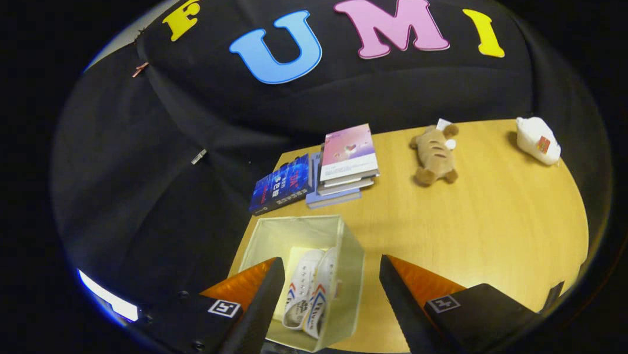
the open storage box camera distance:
295 mm.
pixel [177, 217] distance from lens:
736 mm.
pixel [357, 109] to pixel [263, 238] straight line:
616 mm.
